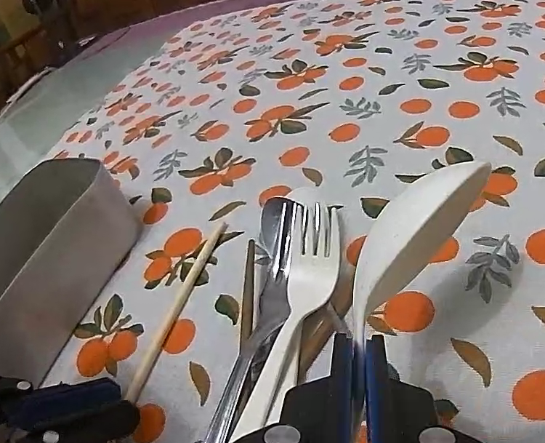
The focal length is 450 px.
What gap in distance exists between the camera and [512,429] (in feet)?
0.425

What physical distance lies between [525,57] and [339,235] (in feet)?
0.757

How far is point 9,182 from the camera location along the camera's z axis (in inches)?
20.77

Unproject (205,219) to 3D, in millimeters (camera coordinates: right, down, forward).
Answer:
(-43, -2, 284)

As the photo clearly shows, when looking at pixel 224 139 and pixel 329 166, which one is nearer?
pixel 329 166

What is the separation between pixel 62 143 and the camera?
1.690ft

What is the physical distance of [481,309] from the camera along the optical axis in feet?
0.555

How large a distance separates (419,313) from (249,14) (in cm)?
57.0

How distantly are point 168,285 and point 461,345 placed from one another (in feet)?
0.538

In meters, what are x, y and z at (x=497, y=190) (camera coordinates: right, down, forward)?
(0.116, -0.017, 0.212)

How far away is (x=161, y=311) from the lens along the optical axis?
0.240m

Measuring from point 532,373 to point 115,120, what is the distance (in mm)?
481

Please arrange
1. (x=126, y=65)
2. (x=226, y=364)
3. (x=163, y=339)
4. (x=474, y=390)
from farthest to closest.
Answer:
(x=126, y=65)
(x=163, y=339)
(x=226, y=364)
(x=474, y=390)

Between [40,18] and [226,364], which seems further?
[40,18]

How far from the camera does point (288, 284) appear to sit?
20.3cm

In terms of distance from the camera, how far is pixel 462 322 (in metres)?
0.169

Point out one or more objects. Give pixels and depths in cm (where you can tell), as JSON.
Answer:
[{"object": "white ladle spoon", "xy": [419, 222], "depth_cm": 12.4}, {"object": "metal box", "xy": [19, 258]}]

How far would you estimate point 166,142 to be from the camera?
0.388 m
